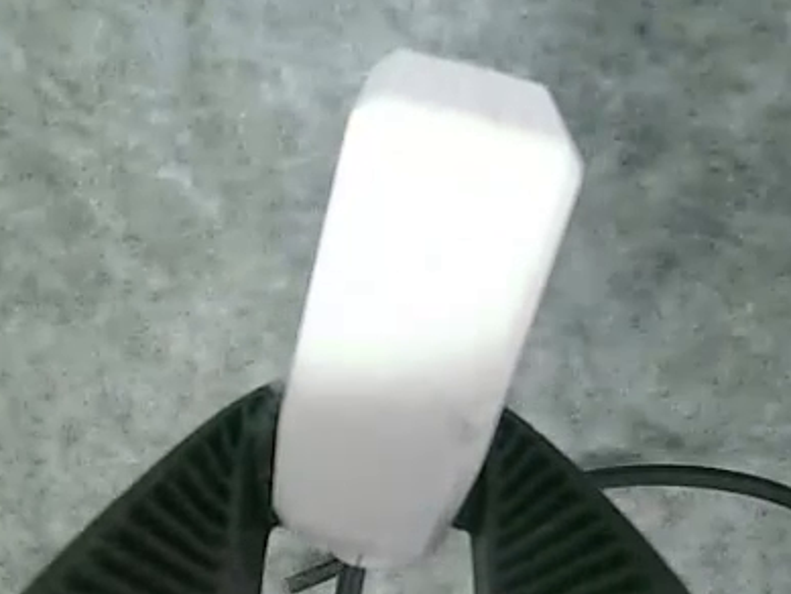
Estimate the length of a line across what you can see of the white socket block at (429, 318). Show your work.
True size ≈ 2.4 cm
Opposite edges: (310, 289), (523, 342)
Size in the image = √((523 - 310)² + (342 - 289)²) = 219 px
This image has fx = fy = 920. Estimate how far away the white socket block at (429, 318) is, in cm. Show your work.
Distance = focal length · true size / size in the image = 920 · 2.4 / 219 = 10.1 cm
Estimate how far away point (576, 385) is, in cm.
16.9
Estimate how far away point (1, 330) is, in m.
0.170
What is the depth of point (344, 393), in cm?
10.4
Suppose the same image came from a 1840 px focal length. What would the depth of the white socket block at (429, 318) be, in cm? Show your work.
Distance = focal length · true size / size in the image = 1840 · 2.4 / 219 = 20.2 cm
